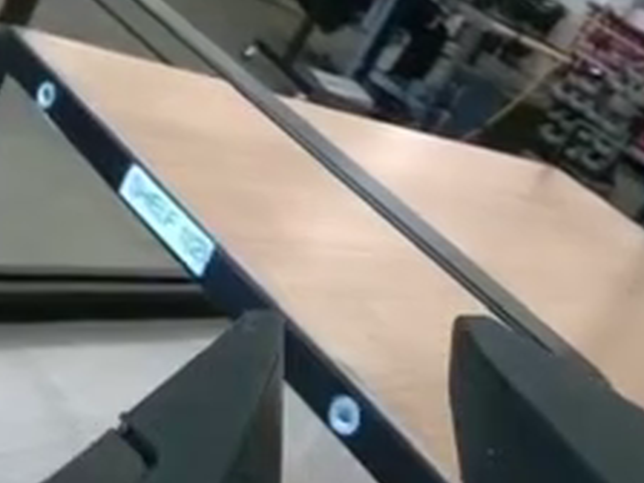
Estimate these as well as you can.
Prompt: How far off is point (119, 467) from whoever took this picture?
Response: approx. 6.9 cm

Prompt: Estimate the distance between the camera and point (99, 76).
Response: approx. 27.4 cm

Prompt: Taking depth into account, what's the distance between point (185, 127) and point (573, 461)?
Response: approx. 21.3 cm

Prompt: What is the range offset of point (122, 168) behind point (516, 481)?
Response: approx. 15.5 cm

